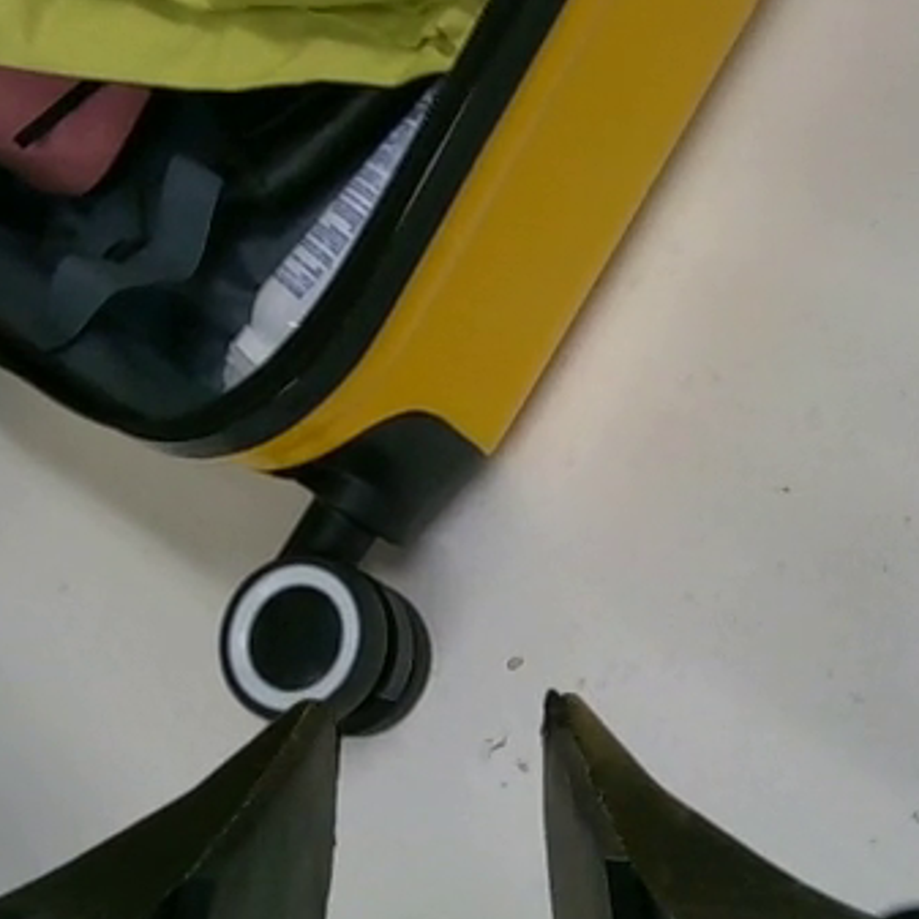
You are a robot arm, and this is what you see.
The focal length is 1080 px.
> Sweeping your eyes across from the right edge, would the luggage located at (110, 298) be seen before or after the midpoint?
after
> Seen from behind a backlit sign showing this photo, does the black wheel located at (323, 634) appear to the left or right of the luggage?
left
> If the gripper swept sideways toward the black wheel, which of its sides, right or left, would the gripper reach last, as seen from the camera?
left
